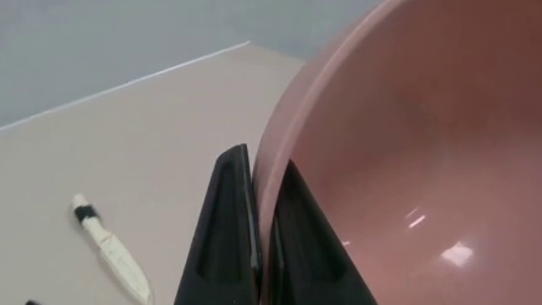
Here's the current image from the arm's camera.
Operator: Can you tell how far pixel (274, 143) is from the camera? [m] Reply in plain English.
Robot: Depth: 0.097 meters.
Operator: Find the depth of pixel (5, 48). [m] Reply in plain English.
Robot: It's about 0.615 meters away.
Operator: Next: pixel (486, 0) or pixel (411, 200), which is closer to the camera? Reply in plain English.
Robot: pixel (486, 0)
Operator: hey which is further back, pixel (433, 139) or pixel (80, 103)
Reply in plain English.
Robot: Pixel (80, 103) is deeper.
